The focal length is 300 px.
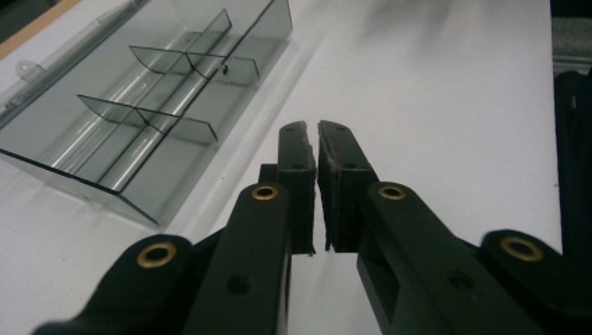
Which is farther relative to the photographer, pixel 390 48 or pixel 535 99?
pixel 390 48

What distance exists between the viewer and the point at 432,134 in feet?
0.584

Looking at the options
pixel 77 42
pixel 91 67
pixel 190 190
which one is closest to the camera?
pixel 190 190

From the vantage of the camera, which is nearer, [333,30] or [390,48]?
[390,48]

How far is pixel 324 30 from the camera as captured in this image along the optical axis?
0.256 m

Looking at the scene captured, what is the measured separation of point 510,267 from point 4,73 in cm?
43.7

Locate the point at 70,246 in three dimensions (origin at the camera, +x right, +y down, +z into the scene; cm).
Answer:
(-13.2, 4.6, 17.6)

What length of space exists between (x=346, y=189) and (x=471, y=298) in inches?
1.65

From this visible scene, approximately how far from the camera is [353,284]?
140 mm

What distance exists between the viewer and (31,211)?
0.645 feet

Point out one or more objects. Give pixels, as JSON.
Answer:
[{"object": "box", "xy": [138, 105]}]

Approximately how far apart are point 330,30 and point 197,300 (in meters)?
0.251

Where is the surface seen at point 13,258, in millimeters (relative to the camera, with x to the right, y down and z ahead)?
(-168, 54, 178)

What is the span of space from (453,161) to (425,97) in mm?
51

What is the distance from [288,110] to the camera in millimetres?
209

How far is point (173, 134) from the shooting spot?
0.504ft

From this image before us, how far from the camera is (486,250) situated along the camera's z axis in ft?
0.202

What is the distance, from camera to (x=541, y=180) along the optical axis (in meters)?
0.152
